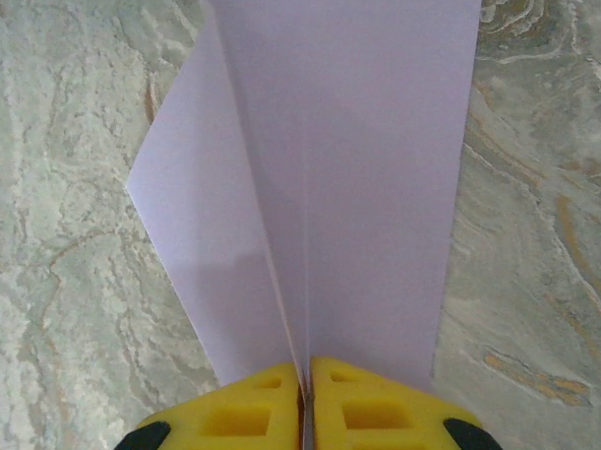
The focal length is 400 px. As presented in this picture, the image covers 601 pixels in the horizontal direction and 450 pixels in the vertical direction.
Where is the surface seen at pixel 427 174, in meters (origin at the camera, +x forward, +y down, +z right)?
(0.115, -0.015, 0.037)

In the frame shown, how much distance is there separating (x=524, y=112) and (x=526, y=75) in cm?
1.5

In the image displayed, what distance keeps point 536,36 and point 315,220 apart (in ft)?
0.324

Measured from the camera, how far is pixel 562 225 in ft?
0.348

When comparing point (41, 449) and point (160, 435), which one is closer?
point (160, 435)

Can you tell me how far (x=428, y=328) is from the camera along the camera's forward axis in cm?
9.9

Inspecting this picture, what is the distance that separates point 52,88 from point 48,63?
0.013 m

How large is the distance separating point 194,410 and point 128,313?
1.93 inches

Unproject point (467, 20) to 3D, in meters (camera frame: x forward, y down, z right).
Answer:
(0.134, -0.070, 0.057)

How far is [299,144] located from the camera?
4.82 inches

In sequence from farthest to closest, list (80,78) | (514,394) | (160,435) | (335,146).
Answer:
1. (80,78)
2. (335,146)
3. (514,394)
4. (160,435)

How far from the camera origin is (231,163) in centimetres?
12.2

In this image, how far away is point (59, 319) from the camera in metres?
0.108

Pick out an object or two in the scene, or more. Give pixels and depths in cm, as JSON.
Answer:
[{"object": "folded lilac paper", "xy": [362, 168], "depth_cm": 11.7}]

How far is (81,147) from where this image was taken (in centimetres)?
13.0

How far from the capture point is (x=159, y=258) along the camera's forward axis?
113 mm

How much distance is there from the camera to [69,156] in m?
0.129
